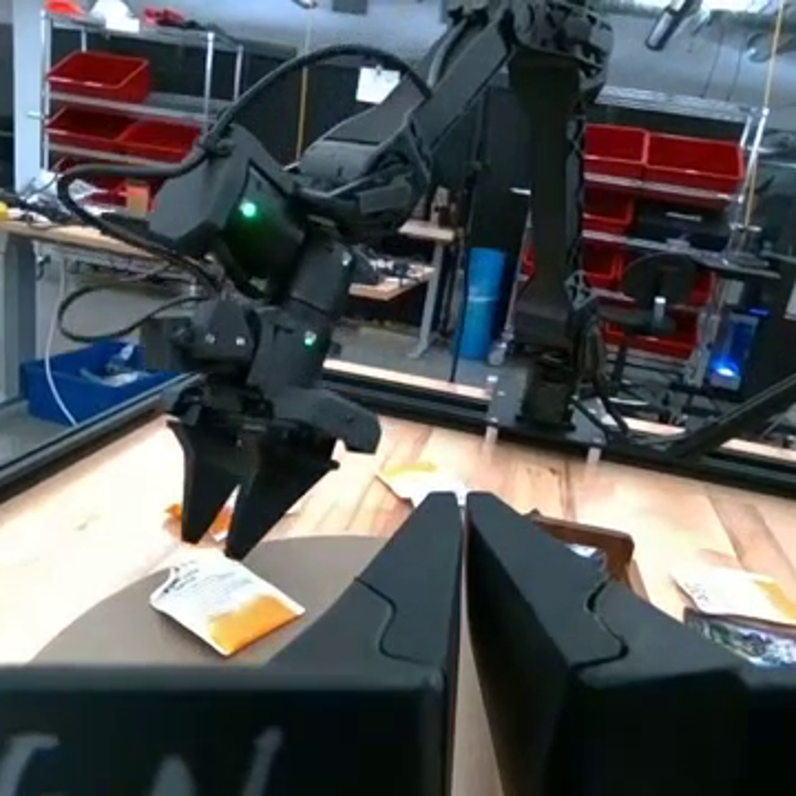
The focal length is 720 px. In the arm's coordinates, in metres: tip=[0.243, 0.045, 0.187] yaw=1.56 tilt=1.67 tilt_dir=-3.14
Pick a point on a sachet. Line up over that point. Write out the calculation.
Sachet: pixel (224, 598)
Going straight down, the gripper lands: below the picture
Offset right in the picture ~ -0.082 m
Offset up in the picture ~ 0.268 m
Picture right, in the arm's axes = (cos(yaw), sin(yaw)) = (cos(1.56), sin(1.56)) = (0.011, 1.000)
Picture up, in the arm's axes = (-sin(yaw), cos(yaw)) = (-1.000, 0.011)
Move = offset right * picture right + offset up * picture up = -0.082 * (0.011, 1.000) + 0.268 * (-1.000, 0.011) = (-0.269, -0.079) m
Target = tip + move = (0.243, 0.045) + (-0.269, -0.079) = (-0.026, -0.034) m
Length of the move = sqrt((-0.269)**2 + (-0.079)**2) = 0.280 m
Lined up already (within 0.02 m)? 0.280 >= 0.02, so no
